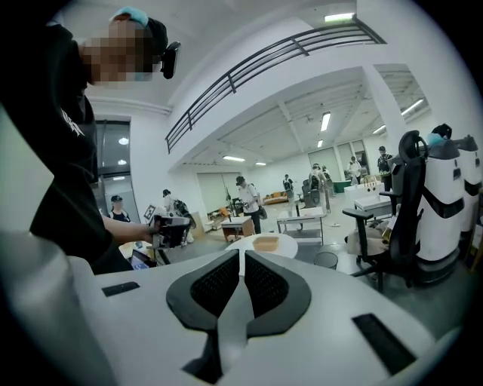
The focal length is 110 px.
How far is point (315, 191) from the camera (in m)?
2.804
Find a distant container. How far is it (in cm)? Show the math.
Pixel: (265, 243)
Opposite edges: (253, 244), (278, 244)
Apparent span = 278 - 253 = 25 px
Real span ≈ 15.4 cm
Depth = focal length · real span / apparent span = 110 · 15.4 / 25 = 67.8 cm
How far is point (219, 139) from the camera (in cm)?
309.4
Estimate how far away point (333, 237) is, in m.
1.792
